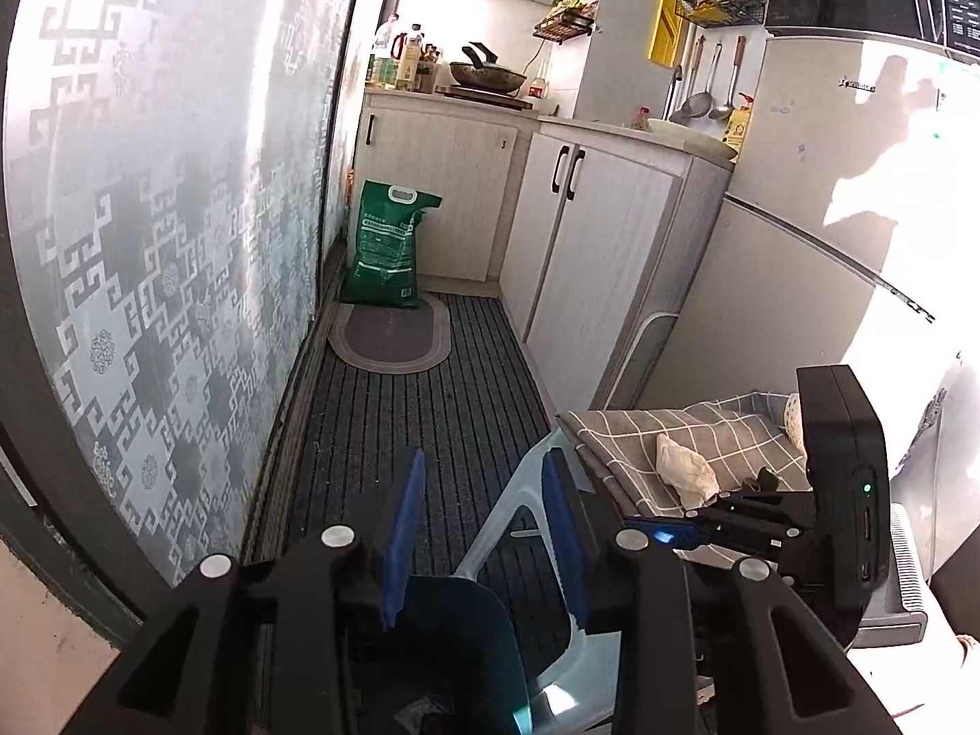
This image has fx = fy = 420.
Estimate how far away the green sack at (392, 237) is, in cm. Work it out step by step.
Real span ≈ 41.3 cm
Edges: (379, 305), (403, 187)
Apparent span = √((403 - 379)² + (305 - 187)²) = 120 px
Depth = focal length · real span / apparent span = 420 · 41.3 / 120 = 144.6 cm
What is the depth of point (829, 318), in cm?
36.6
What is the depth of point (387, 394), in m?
1.046
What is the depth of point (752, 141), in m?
0.483
